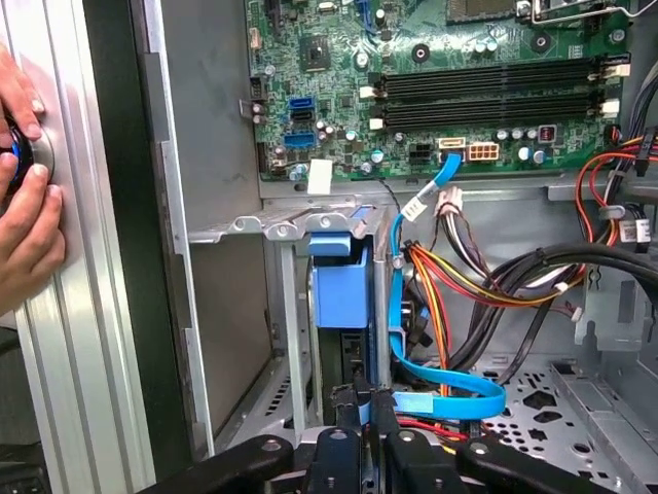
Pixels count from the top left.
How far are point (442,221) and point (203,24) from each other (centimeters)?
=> 19.5
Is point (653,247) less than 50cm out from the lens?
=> yes
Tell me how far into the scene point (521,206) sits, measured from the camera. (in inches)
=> 11.3
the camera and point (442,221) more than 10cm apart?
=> yes
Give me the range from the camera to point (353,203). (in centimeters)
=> 30.2
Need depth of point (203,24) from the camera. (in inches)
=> 9.1
